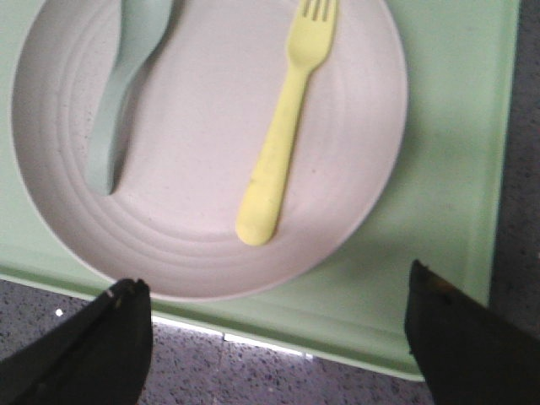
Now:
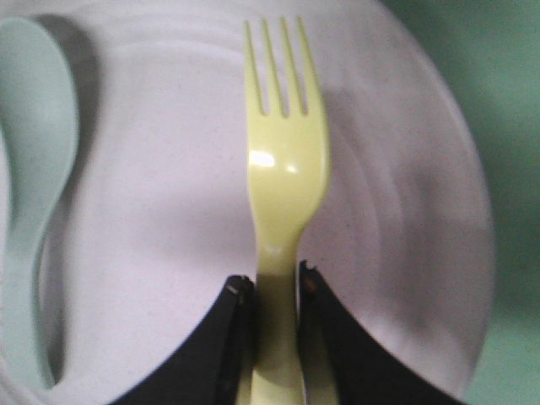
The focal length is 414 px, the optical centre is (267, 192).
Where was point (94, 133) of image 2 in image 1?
[175, 29]
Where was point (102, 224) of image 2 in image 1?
[168, 85]
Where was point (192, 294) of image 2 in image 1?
[219, 135]
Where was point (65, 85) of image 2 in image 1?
out of view
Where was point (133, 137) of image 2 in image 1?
[199, 33]
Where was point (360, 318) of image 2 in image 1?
[327, 158]
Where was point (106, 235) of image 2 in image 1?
[169, 92]
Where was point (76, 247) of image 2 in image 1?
[148, 98]
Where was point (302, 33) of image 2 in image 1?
out of view
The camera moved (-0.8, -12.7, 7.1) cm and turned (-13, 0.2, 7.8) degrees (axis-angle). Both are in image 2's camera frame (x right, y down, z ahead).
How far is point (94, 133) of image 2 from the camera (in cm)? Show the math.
Same point in image 1: (175, 29)
Lens distortion: small
Without the rotation = (175, 29) rotated by (13, -0.2, -7.8) degrees = (131, -75)
Parallax in y = -75 − 133 = -208 px
Pixels from centre = -75 − 192 = -267 px
Depth = (focal length × move down − pixels from centre × move ahead) / parallax = (414 × (-12.7) − (-267) × 7.1) / (-208) = (-5257.8 − (-1895.7)) / (-208) = -3362.1 / (-208) = 16.2 cm
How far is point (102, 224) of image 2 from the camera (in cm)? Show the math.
Same point in image 1: (168, 85)
Lens distortion: small
Without the rotation = (168, 85) rotated by (13, -0.2, -7.8) degrees = (136, -7)
Parallax in y = -7 − 224 = -231 px
Pixels from centre = -7 − 192 = -199 px
Depth = (focal length × move down − pixels from centre × move ahead) / parallax = (414 × (-12.7) − (-199) × 7.1) / (-231) = (-5257.8 − (-1412.9)) / (-231) = -3844.9 / (-231) = 16.6 cm
